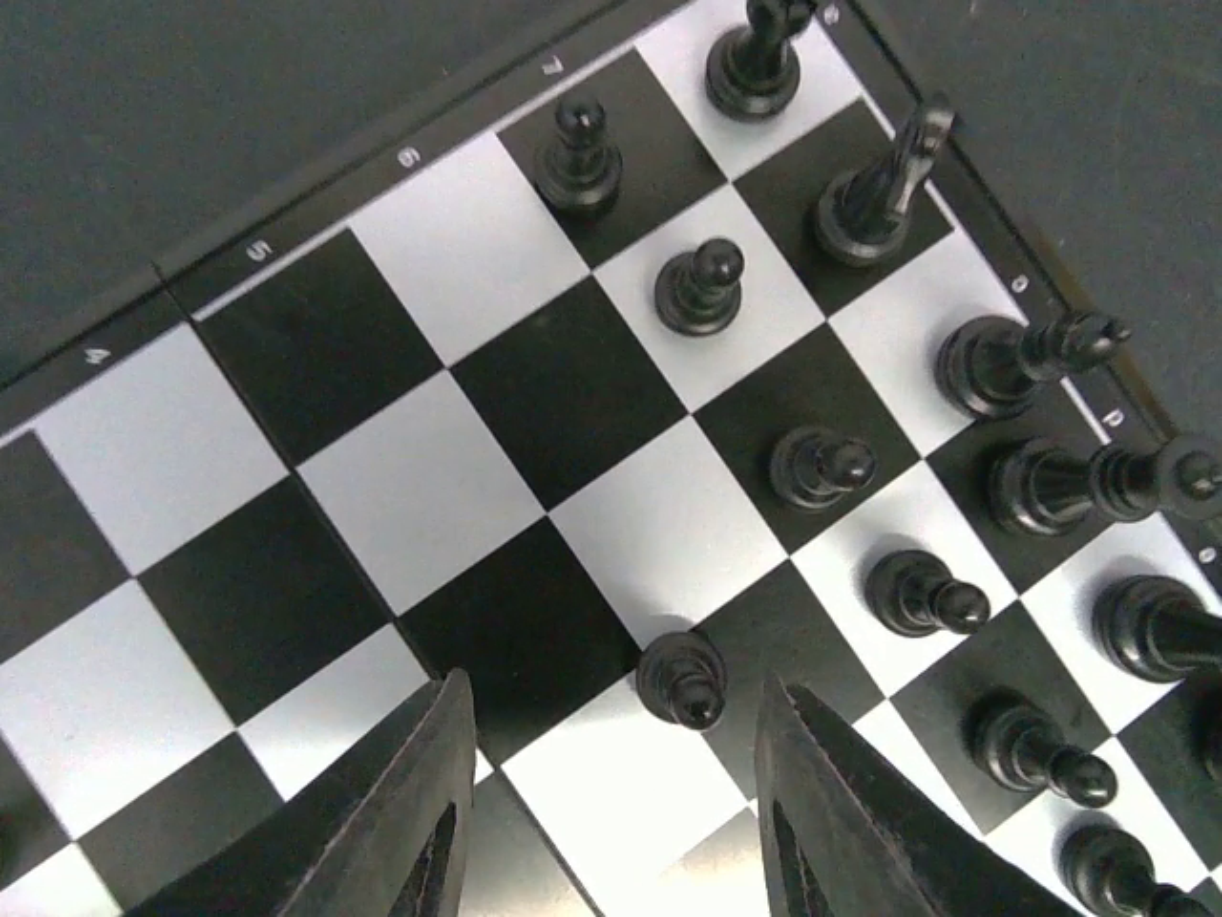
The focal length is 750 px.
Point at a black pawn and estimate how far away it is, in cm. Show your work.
Position in the image: (913, 593)
Edges: (902, 633), (948, 570)
Span in the image = sqrt((948 - 902)**2 + (633 - 570)**2) = 78 px
True span ~ 1.4 cm
Depth = focal length * true span / span in the image = 750 * 1.4 / 78 = 13.5 cm
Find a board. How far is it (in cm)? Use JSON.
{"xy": [405, 440], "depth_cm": 13.2}
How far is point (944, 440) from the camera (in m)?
0.139
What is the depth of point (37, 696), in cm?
12.5
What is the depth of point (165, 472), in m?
0.129
